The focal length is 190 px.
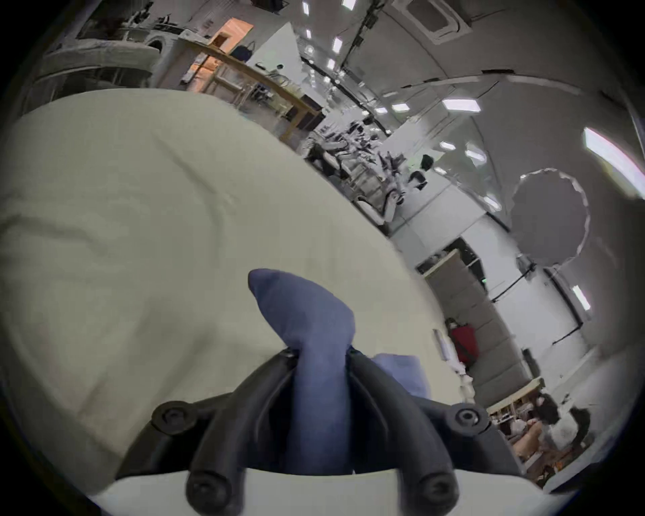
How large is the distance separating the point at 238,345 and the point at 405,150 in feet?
21.357

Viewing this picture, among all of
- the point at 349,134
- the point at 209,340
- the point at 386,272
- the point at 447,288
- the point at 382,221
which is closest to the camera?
the point at 209,340

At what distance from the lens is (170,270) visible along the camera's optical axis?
0.157 m

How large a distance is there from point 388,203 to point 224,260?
2.774 meters

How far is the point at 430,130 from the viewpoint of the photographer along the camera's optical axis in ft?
14.719

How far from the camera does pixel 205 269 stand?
19.3 cm

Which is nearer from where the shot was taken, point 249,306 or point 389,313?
point 249,306

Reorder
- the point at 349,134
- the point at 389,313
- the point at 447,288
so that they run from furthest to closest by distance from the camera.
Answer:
the point at 349,134 > the point at 447,288 > the point at 389,313

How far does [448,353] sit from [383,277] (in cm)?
55.5

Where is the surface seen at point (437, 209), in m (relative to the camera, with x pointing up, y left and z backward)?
(0.901, -2.096, -2.992)

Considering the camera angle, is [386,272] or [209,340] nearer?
[209,340]

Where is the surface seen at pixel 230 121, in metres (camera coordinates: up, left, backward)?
(0.557, 0.374, -0.586)

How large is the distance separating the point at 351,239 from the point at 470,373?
1.043m

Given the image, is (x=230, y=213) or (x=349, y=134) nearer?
(x=230, y=213)

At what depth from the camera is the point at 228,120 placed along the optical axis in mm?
579

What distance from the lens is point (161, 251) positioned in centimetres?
15.8

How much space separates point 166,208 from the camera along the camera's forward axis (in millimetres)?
189

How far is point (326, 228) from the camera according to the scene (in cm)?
53.6

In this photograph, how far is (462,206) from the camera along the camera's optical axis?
260.3cm

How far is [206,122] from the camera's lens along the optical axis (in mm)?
433

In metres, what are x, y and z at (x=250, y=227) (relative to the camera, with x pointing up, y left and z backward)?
(0.052, 0.119, -0.297)

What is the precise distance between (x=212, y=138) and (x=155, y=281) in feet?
1.478

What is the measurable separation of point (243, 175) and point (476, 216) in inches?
129.18
